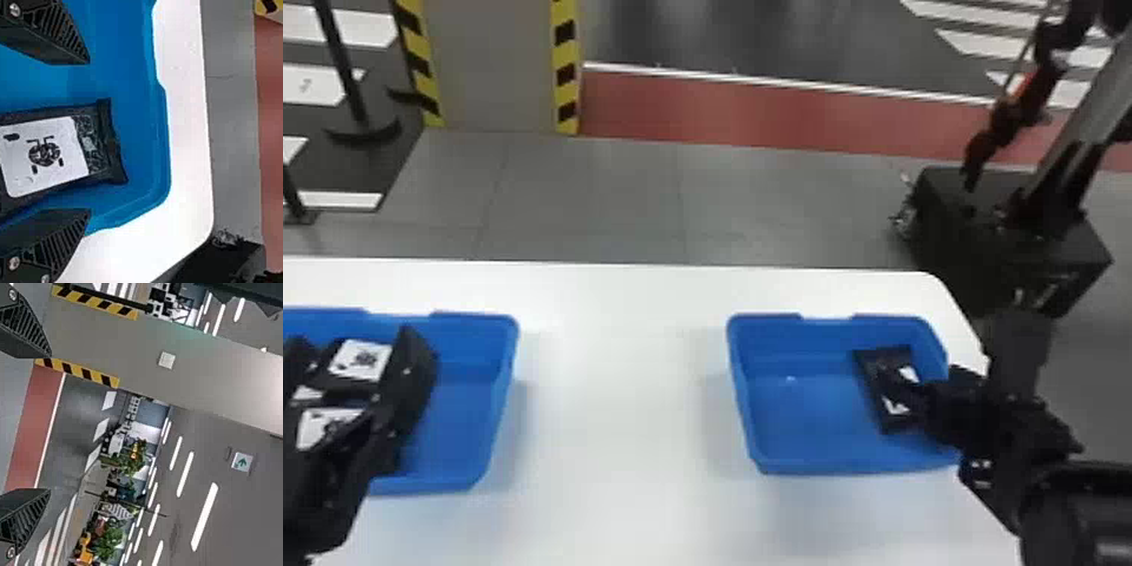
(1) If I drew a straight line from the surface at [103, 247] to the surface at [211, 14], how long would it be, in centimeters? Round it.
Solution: Approximately 173 centimetres.
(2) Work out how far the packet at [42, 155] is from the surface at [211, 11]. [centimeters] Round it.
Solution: Estimated: 176 centimetres.
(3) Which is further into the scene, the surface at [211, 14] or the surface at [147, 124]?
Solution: The surface at [211, 14] is further away.
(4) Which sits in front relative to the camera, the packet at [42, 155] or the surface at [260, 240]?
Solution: The packet at [42, 155] is closer to the camera.
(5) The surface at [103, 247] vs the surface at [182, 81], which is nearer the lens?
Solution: Closer: the surface at [103, 247]
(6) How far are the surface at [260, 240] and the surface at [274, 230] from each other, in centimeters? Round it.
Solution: roughly 46 centimetres
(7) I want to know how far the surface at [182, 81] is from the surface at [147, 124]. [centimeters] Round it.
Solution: Roughly 16 centimetres in a straight line.
